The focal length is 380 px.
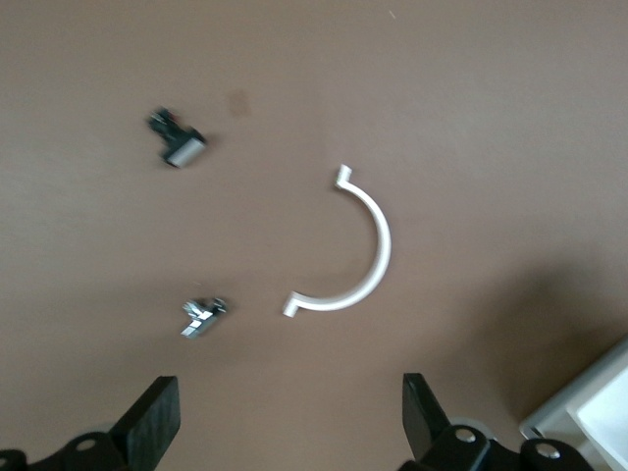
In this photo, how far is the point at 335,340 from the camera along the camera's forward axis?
49.0 centimetres

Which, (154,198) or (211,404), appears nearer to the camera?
(154,198)

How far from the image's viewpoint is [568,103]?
483mm

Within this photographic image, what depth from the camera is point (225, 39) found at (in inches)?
17.47

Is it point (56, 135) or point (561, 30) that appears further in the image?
point (561, 30)

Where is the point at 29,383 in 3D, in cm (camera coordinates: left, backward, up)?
(35.4, -46.5, -17.7)

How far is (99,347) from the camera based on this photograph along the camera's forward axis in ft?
1.53

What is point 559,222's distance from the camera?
498 mm

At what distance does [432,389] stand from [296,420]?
0.607ft

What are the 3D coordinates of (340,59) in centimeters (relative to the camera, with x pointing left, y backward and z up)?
(-2.8, -45.6, 21.7)

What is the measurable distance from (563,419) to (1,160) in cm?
76.7

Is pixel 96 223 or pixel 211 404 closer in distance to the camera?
pixel 96 223

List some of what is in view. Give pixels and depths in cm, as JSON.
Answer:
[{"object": "white curved strip", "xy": [385, 246], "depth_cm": 46.9}]

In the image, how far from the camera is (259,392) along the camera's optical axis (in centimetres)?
48.9

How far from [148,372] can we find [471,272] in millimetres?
432

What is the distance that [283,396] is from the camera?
493 millimetres

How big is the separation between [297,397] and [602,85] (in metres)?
0.56

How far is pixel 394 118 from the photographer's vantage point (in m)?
0.47
